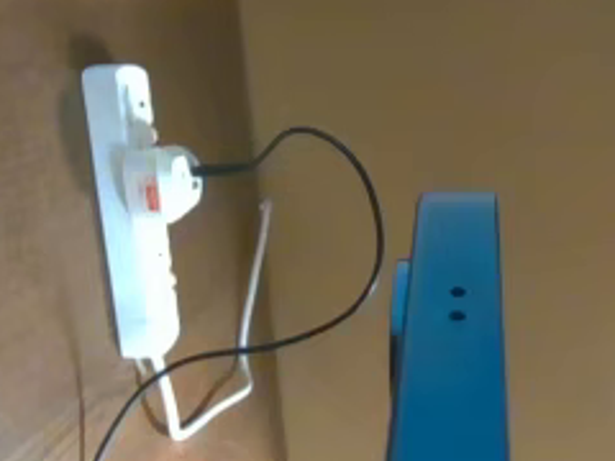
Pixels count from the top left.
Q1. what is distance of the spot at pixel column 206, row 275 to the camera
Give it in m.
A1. 0.806

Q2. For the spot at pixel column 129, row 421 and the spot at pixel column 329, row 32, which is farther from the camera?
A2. spot at pixel column 329, row 32

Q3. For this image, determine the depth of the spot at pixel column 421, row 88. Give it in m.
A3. 0.927

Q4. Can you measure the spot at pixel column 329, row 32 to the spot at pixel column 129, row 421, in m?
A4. 0.501

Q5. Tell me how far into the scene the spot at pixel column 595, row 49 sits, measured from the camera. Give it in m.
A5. 0.871

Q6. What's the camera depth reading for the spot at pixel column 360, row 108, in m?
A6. 0.949

